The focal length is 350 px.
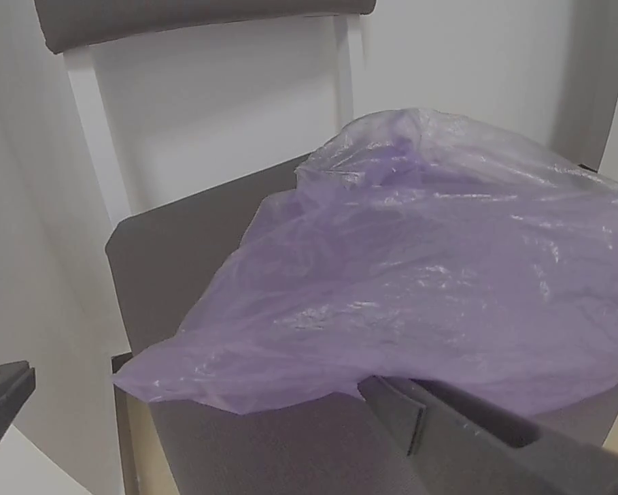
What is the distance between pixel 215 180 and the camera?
0.473 metres

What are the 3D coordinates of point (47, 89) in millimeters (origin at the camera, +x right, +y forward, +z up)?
(-283, 291, 175)

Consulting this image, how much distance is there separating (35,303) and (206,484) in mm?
272

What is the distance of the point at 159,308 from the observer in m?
0.229

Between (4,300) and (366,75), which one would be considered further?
(366,75)

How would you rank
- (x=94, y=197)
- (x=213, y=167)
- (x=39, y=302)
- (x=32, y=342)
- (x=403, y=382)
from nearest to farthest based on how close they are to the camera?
(x=403, y=382) < (x=32, y=342) < (x=39, y=302) < (x=94, y=197) < (x=213, y=167)

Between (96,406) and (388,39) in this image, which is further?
(388,39)

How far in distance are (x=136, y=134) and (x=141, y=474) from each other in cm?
53.7

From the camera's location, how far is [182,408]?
0.578 ft

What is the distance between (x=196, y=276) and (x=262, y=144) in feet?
0.921

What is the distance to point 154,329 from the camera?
215mm

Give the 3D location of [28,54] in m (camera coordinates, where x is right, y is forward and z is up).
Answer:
(-0.290, 0.257, 0.208)

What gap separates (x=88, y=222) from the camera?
1.342 ft

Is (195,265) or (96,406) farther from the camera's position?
(96,406)

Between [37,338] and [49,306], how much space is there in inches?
2.72

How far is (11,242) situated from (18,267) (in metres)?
0.027

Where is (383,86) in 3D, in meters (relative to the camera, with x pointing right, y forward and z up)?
(0.129, 0.536, 0.246)

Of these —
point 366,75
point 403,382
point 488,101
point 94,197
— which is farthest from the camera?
point 488,101

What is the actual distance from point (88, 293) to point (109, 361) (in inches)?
5.82

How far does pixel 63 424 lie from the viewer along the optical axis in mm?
279

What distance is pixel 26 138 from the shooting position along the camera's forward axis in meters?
0.303

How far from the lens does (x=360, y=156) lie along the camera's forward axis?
0.290 m

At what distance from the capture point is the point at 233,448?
6.36 inches
